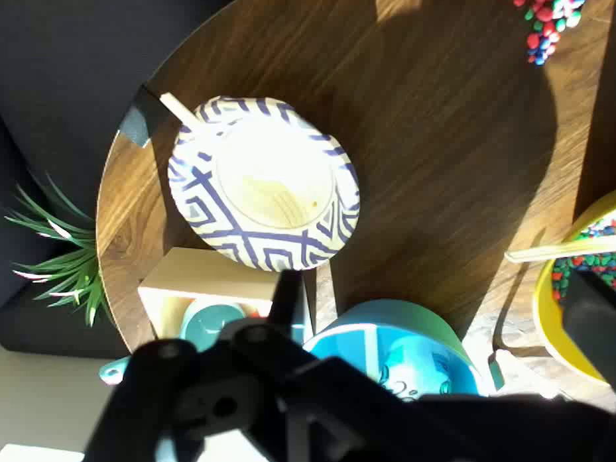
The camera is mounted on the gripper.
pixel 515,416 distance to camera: 3.5 in
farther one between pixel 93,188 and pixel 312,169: Pixel 93,188
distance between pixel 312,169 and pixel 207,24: 5.0 in
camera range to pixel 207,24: 13.7 in
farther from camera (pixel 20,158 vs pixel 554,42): Pixel 20,158
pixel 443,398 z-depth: 3.8 in
